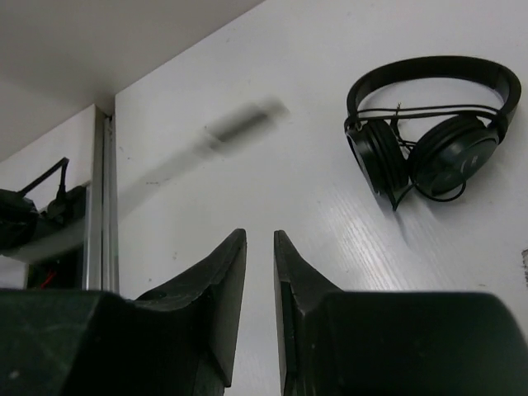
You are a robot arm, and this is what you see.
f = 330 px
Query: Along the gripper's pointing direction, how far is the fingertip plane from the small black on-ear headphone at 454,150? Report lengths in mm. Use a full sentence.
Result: The approach depth from the fingertips to the small black on-ear headphone at 454,150 is about 102 mm.
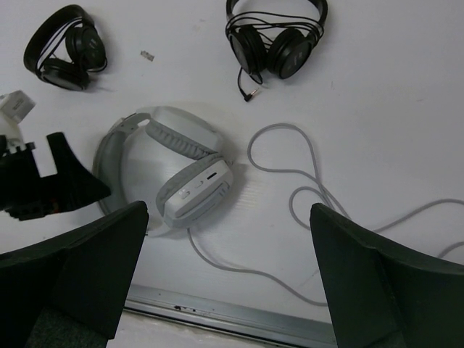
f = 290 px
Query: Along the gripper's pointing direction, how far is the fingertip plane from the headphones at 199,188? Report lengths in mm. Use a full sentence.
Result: The approach depth from the fingertips to the headphones at 199,188 is about 130 mm.
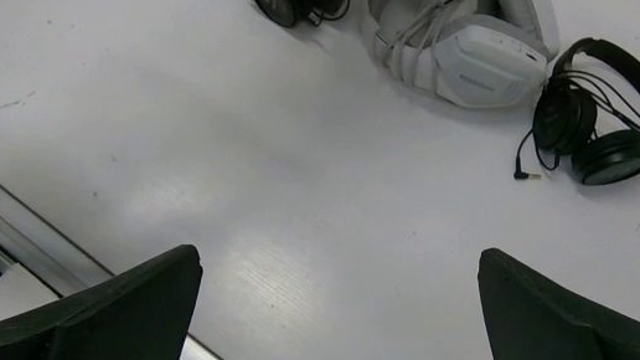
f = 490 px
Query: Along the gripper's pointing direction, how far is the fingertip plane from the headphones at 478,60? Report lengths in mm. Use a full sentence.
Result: The approach depth from the fingertips to the headphones at 478,60 is about 310 mm.
